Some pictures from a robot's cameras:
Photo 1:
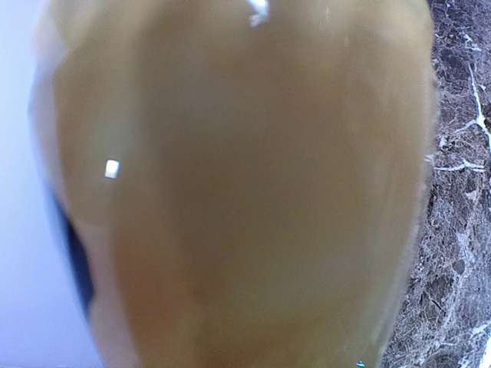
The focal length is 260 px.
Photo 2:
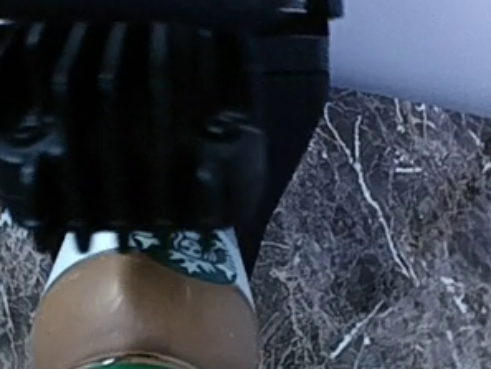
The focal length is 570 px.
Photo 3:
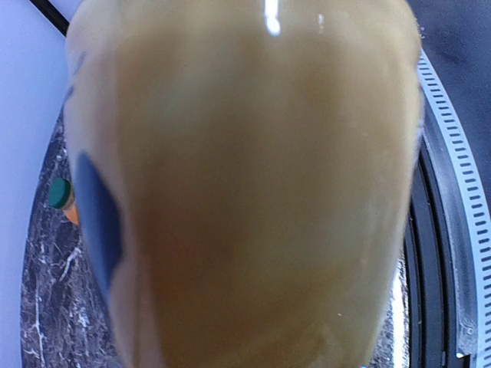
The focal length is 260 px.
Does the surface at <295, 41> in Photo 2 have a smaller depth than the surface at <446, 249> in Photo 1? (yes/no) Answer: Yes
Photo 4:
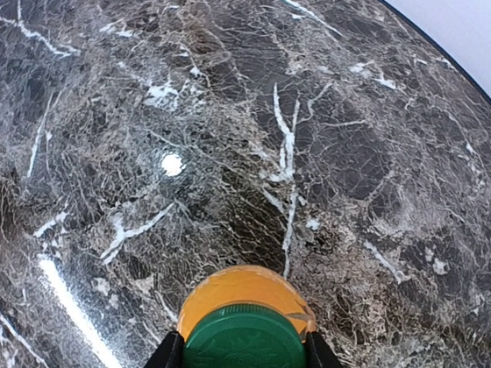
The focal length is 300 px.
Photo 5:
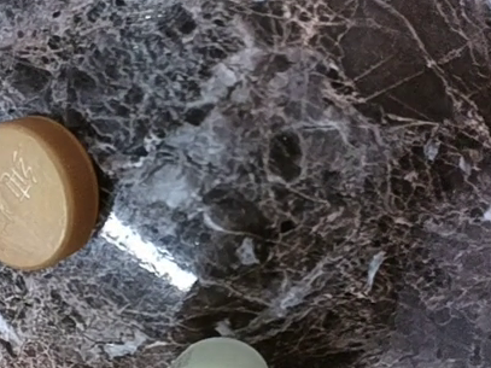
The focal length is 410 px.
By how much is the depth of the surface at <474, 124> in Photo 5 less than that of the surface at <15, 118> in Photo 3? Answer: 39 centimeters
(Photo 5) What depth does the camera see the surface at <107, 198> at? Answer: Around 10 centimeters
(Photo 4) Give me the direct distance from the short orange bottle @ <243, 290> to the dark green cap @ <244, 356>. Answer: Around 3 centimeters
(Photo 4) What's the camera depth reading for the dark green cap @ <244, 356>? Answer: Around 9 centimeters
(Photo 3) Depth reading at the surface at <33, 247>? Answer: Around 44 centimeters
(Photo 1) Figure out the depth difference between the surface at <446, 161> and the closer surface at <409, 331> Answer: Around 3 centimeters
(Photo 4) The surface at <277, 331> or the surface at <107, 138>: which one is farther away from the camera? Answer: The surface at <107, 138>
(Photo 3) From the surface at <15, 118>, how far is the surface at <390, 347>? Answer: Around 83 centimeters
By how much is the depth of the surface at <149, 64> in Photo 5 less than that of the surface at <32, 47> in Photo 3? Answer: 41 centimeters
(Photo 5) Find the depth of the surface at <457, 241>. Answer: Around 9 centimeters
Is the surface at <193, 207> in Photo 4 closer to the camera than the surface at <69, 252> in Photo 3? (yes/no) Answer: Yes
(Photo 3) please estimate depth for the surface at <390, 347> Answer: Around 21 centimeters
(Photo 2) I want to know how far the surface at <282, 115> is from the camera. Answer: Around 14 centimeters
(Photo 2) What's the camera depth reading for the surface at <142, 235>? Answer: Around 11 centimeters
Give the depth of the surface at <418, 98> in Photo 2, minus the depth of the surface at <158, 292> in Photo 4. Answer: 61 centimeters
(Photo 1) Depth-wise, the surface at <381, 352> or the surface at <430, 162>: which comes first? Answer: The surface at <381, 352>
